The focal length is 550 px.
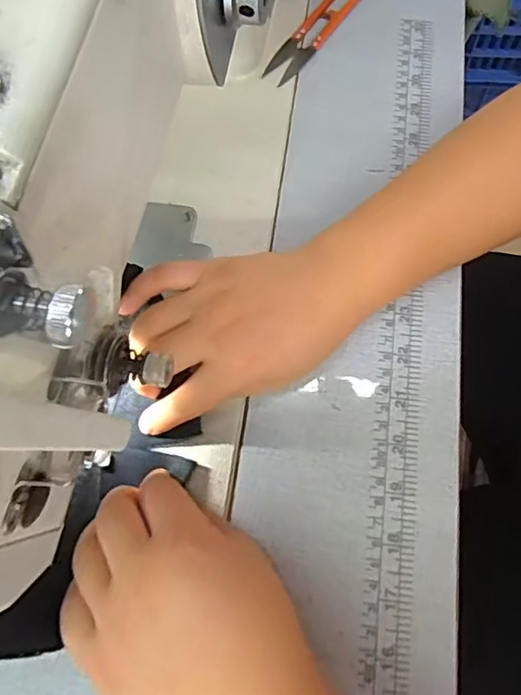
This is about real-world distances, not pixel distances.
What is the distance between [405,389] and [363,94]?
0.21 m

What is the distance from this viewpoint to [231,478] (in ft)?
1.13

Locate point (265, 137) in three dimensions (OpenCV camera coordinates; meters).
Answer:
(0.005, -0.155, 0.378)

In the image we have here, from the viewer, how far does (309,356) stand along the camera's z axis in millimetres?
305

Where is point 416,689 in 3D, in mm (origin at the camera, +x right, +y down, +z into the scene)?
(82, 162, 319)

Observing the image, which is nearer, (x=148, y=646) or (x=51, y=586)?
(x=148, y=646)

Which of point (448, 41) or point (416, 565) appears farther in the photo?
point (448, 41)

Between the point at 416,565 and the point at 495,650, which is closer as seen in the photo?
the point at 416,565

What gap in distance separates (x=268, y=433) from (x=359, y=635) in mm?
109

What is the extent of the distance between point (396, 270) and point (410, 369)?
6.6cm

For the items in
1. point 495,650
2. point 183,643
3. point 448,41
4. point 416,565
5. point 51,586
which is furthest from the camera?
point 495,650

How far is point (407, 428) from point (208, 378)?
0.397ft

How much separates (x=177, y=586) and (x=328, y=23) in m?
0.37

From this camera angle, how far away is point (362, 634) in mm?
323

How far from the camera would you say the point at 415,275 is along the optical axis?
31.4 centimetres

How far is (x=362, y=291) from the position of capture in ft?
1.01

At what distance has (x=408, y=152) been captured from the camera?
0.36 meters

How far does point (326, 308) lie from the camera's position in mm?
304

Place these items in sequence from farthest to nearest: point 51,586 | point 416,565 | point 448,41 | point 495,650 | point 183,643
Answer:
point 495,650 → point 448,41 → point 416,565 → point 51,586 → point 183,643

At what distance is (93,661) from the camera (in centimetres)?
27.7

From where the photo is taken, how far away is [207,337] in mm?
301

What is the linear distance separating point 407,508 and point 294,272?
0.478 feet

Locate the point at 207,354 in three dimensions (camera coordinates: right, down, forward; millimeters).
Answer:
(-25, -2, 302)
